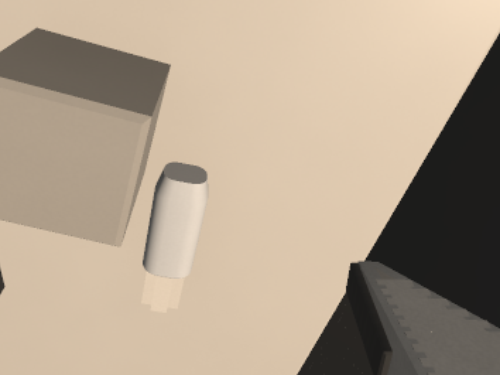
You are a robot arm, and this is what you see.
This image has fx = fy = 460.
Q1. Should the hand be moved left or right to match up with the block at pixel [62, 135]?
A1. The block at pixel [62, 135]? left.

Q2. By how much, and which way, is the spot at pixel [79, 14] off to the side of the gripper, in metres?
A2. Probably 0.023 metres left.

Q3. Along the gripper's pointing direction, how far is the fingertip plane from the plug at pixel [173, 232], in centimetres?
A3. Estimated 1.5 centimetres.

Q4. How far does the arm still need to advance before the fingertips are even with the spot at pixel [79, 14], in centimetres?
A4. It's 2.7 centimetres.

